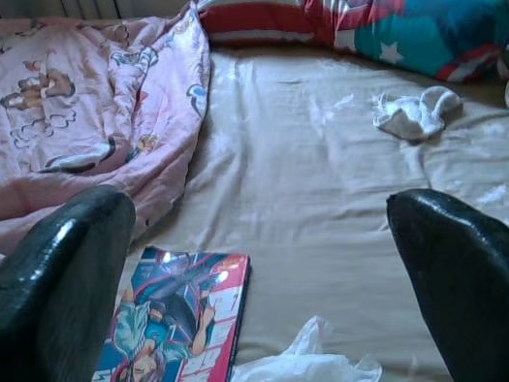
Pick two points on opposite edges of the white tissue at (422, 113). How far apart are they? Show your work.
Actual span: about 18.0 cm
Endpoints: (373, 121), (453, 109)
Apparent span = sqrt((453 - 373)^2 + (121 - 109)^2) = 81 px
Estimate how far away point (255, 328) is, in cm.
46.3
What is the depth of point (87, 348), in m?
0.074
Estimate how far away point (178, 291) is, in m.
0.496
